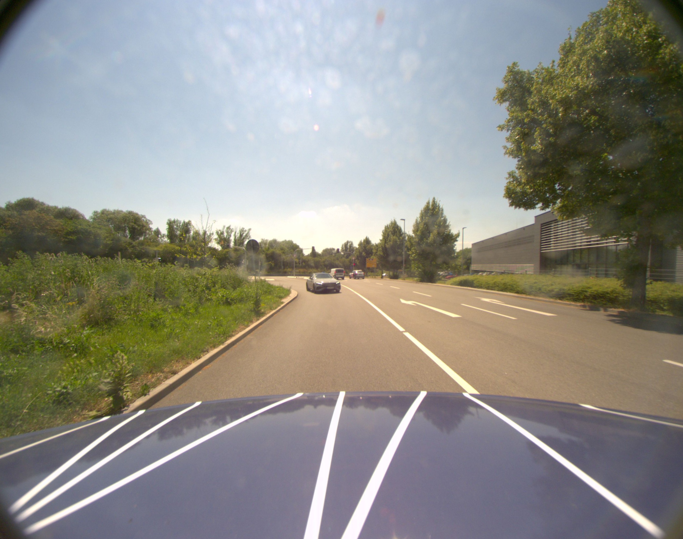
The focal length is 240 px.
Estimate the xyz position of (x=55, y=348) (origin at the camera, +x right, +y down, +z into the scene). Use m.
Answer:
(-4.59, 1.22, 3.83)

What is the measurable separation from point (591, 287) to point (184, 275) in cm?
1975

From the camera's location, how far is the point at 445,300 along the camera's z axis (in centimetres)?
1198

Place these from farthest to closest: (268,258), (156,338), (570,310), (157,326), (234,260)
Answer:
(268,258), (234,260), (570,310), (157,326), (156,338)

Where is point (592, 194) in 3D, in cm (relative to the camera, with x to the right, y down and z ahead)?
(865, -269, 831)

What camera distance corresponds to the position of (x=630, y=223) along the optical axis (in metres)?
7.72

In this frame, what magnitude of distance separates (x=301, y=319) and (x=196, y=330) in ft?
11.0

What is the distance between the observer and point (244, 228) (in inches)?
2899

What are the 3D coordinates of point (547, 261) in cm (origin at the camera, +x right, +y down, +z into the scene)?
(3431, -185, 4021)

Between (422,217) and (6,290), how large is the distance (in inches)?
1021

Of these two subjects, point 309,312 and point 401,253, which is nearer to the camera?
point 309,312

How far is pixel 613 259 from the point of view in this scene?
26.0ft

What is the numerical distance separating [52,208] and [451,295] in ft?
278

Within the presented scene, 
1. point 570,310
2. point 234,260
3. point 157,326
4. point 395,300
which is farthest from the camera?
point 234,260

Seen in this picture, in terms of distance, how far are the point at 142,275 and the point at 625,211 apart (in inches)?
644

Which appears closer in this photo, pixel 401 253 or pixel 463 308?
pixel 463 308

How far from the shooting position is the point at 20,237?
37.2 metres

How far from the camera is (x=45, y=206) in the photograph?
2195 inches

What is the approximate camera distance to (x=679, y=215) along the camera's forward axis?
7.44 m

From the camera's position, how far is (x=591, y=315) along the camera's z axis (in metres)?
7.83

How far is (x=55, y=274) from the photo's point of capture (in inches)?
218

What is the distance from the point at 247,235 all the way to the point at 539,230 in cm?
7156

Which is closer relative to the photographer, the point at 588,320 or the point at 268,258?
the point at 588,320
